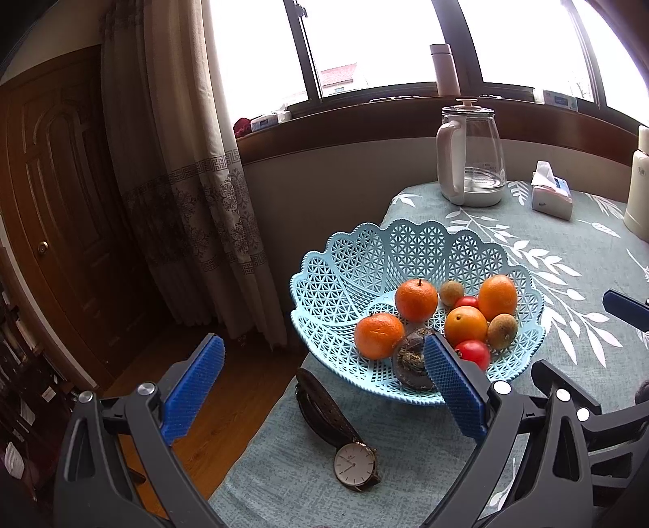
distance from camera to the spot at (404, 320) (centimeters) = 22.1
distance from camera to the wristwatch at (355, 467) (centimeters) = 11.9
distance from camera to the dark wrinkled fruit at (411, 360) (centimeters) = 14.3
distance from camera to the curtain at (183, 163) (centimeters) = 79.7
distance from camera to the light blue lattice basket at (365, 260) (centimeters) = 27.5
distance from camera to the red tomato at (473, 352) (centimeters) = 14.0
